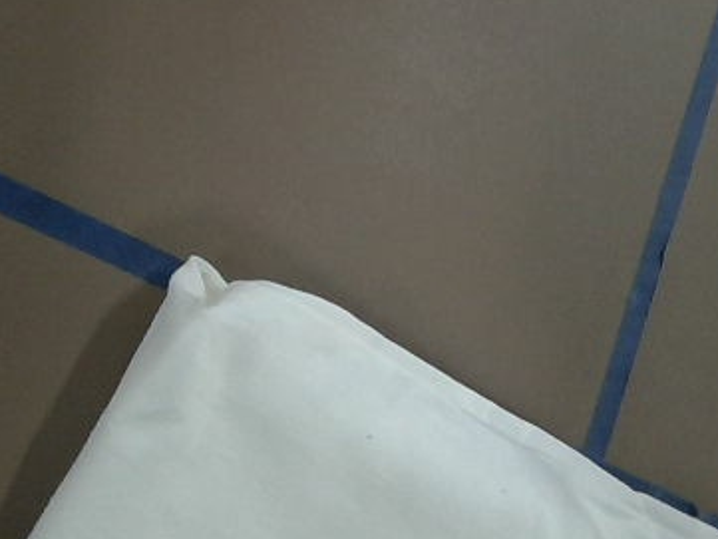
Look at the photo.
point 24,237 range from camera	24.8 centimeters.
camera range to point 265,430	26.4 centimeters.
point 126,297 distance to camera	26.0 centimeters.
measured depth of point 353,183	29.2 centimeters.
point 10,162 depth	24.7 centimeters.
depth reading for point 460,86	31.0 centimeters.
depth to point 154,52	26.5 centimeters.
straight-line distance point 126,297 to point 460,86	13.1 centimeters.
